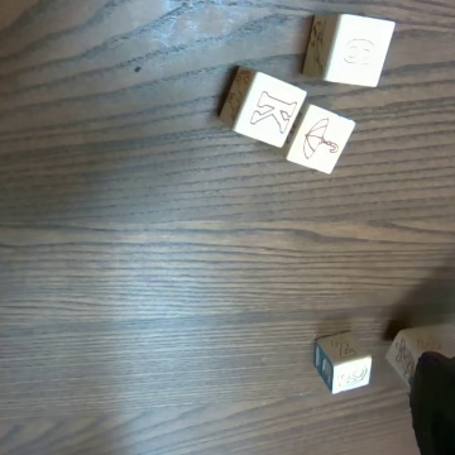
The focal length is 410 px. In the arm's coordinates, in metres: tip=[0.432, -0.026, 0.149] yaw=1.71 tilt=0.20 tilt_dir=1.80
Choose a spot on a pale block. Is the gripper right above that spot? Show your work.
Pale block: pixel (350, 38)
Where the gripper would land: (136, 173)
Offset right in the picture ≈ 0.102 m
Offset up in the picture ≈ 0.072 m
Picture right, in the arm's axes = (cos(yaw), sin(yaw)) = (cos(1.71), sin(1.71)) = (-0.139, 0.990)
Picture up, in the arm's axes = (-sin(yaw), cos(yaw)) = (-0.990, -0.139)
Move = offset right * picture right + offset up * picture up = 0.102 * (-0.139, 0.990) + 0.072 * (-0.990, -0.139) = (-0.085, 0.091) m
New position = tip + move = (0.432, -0.026) + (-0.085, 0.091) = (0.347, 0.065) m
Length of the move = sqrt((-0.085)^2 + 0.091^2) = 0.125 m
Lined up (within 0.02 m)? 0.125 >= 0.02, so no
